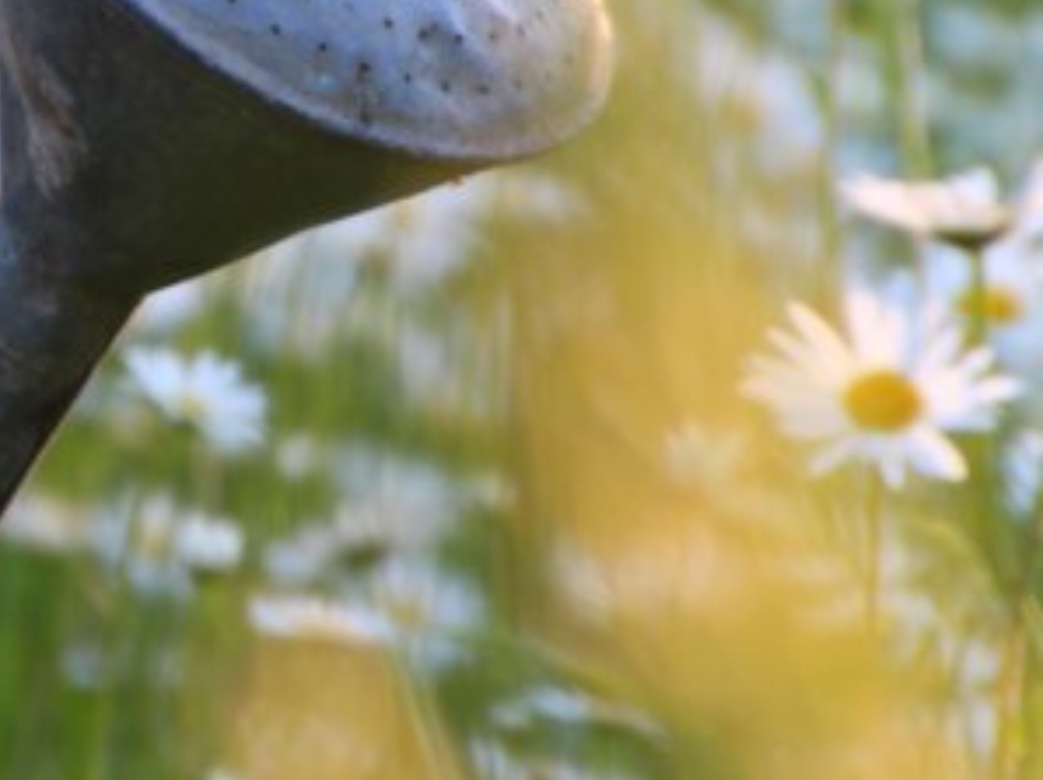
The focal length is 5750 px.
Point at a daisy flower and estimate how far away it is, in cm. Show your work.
Position in the image: (876, 386)
Endpoints: (747, 369), (1002, 403)
Apparent size = sqrt((1002 - 747)^2 + (403 - 369)^2) = 257 px
Physical size: about 4.9 cm
Depth = focal length * physical size / apparent size = 5750 * 4.9 / 257 = 109.6 cm
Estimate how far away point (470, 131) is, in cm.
78.9
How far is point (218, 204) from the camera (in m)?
0.795
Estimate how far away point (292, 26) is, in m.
0.784
